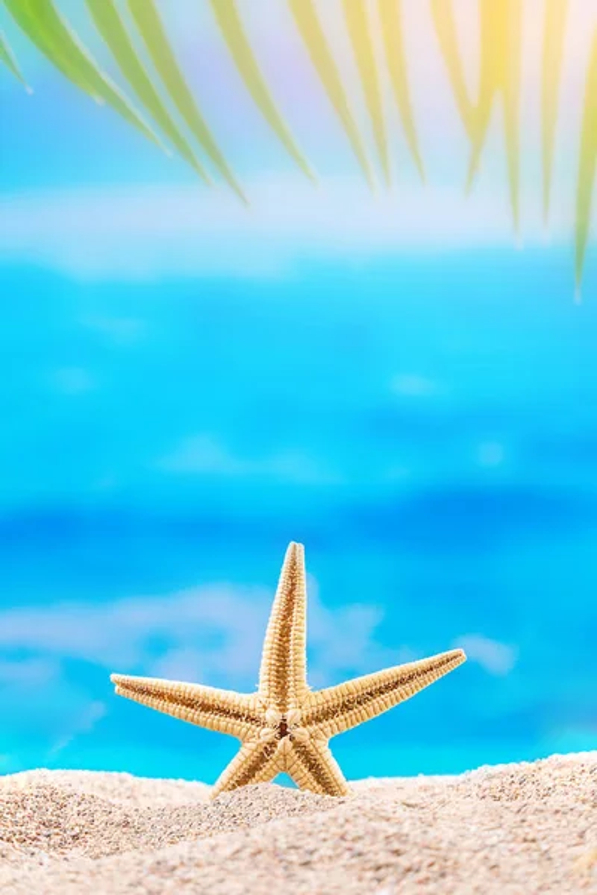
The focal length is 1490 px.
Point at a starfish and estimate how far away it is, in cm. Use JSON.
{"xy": [287, 701], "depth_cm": 38.7}
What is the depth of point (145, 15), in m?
0.203
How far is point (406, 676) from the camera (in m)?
0.385
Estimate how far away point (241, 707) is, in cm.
38.7
